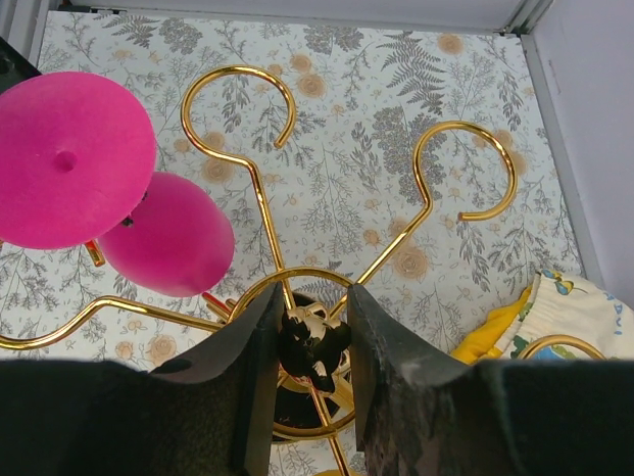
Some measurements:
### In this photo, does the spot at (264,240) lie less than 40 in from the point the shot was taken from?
yep

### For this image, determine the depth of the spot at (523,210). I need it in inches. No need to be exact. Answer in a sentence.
The camera is separated from the spot at (523,210) by 21 in.

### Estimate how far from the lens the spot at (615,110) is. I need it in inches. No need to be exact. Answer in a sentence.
The distance between the lens and the spot at (615,110) is 20 in.

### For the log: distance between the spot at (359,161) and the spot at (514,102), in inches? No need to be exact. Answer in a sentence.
Measured point to point, the spot at (359,161) and the spot at (514,102) are 10 in apart.

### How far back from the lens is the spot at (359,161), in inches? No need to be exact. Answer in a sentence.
The spot at (359,161) has a depth from the camera of 21 in.

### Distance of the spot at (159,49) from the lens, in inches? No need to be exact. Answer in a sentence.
As far as I can tell, the spot at (159,49) is 22 in from the camera.

